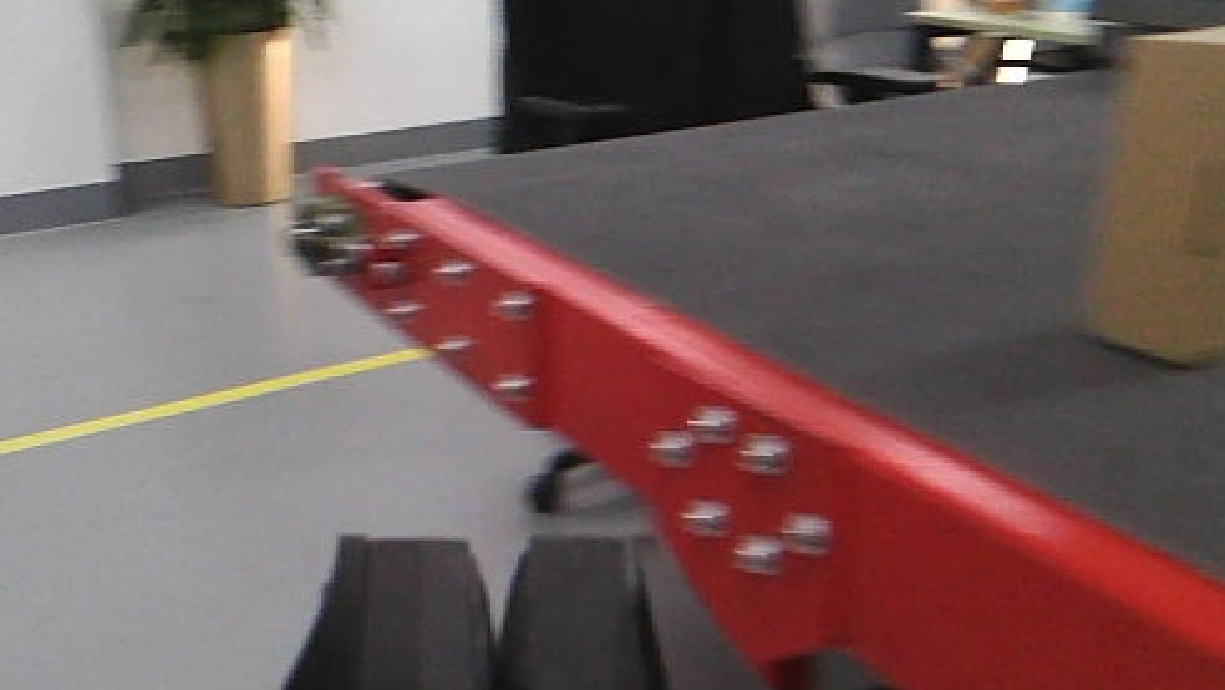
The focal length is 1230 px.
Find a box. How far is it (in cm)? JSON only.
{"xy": [1191, 272], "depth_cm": 54.0}
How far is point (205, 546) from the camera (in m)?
2.003
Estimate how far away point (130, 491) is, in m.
2.186
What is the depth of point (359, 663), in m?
0.100
